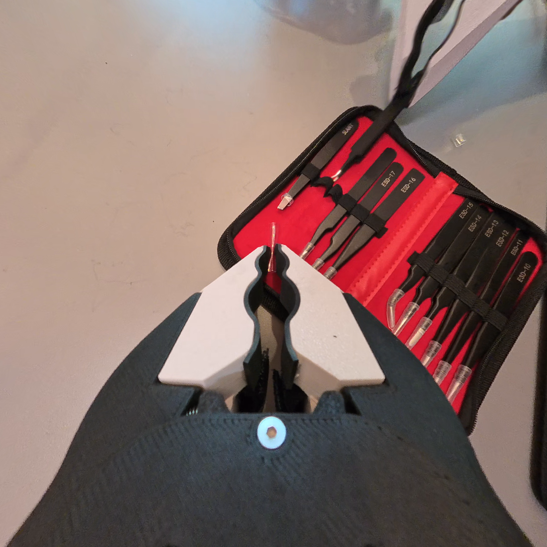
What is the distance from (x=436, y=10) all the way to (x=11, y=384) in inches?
12.99

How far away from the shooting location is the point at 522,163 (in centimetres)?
18.7

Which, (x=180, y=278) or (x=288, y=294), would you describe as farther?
(x=180, y=278)

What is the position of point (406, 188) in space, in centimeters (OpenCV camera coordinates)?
(9.7, -6.2, 16.7)

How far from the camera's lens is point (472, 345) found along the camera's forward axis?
0.14 m

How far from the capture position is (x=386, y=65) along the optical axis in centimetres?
20.5

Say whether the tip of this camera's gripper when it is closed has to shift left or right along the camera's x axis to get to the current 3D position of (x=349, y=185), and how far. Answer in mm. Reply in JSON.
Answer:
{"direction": "right", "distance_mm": 55}

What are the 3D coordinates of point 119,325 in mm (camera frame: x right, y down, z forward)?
(-94, 32, 140)

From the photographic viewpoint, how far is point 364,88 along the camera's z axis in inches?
7.78

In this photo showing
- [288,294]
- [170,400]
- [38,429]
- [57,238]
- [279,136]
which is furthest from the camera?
[279,136]

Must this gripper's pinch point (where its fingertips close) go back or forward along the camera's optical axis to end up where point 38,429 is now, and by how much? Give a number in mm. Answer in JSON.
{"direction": "back", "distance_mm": 27}

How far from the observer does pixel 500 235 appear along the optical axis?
161 millimetres

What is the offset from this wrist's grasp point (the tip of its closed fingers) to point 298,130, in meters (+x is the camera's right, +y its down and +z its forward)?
(0.020, -0.099, 0.032)

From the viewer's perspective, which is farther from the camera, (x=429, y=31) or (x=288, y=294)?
(x=429, y=31)

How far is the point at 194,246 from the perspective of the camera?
0.510ft

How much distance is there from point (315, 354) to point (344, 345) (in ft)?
0.03

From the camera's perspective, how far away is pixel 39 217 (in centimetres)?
15.4

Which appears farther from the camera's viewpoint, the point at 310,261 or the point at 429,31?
the point at 429,31

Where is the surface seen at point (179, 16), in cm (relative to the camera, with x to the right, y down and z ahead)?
(-8.4, -23.0, 20.5)

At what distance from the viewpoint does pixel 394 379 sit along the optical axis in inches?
2.50

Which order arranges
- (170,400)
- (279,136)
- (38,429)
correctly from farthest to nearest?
1. (279,136)
2. (38,429)
3. (170,400)

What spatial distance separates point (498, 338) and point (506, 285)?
0.04 metres

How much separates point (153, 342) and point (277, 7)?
0.31 m

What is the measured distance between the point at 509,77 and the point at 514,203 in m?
0.13

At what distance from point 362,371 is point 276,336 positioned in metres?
0.08

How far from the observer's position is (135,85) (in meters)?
0.18

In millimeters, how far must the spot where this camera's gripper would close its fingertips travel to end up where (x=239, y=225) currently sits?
29
